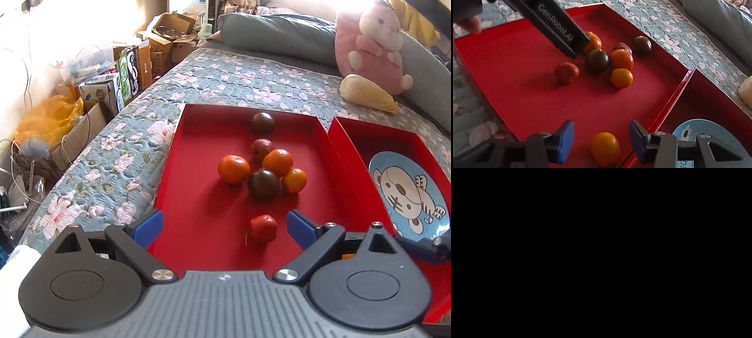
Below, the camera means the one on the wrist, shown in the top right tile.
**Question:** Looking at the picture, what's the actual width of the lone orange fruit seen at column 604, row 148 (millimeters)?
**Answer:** ~31 mm.

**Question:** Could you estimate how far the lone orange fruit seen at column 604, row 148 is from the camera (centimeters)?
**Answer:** ~20.4 cm.

